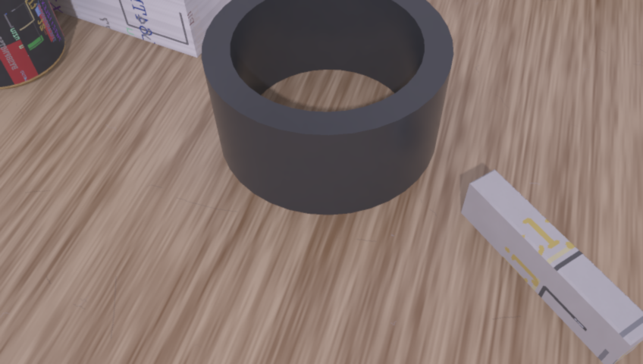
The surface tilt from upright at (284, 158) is 0 deg.
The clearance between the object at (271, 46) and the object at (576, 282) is 2.3 cm.
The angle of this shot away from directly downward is 38 deg.
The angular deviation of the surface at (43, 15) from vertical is 0 deg.
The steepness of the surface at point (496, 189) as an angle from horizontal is 0 deg.
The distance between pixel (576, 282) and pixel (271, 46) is 16.1 cm.
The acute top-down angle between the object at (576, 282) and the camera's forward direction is 31 deg.
